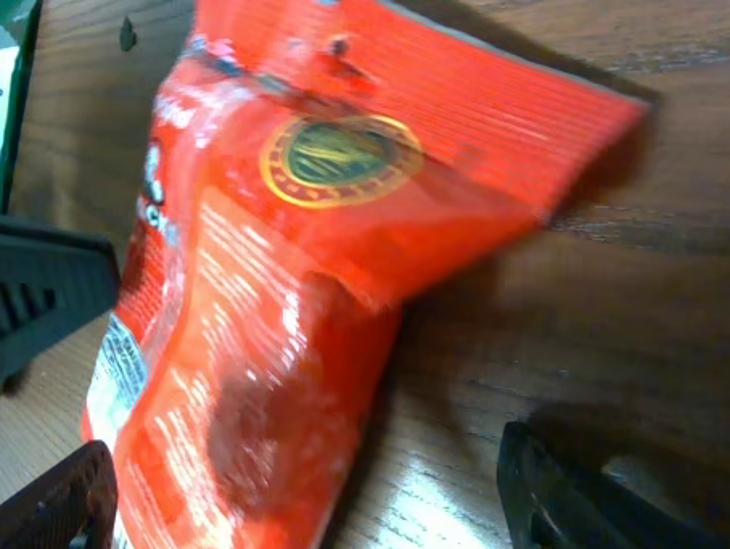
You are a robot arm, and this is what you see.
(1) What is the fingertip distance to the red snack packet?
Solution: 6.2 cm
(2) What is the fingertip distance to the white barcode label seen at (x=118, y=377)?
Solution: 5.9 cm
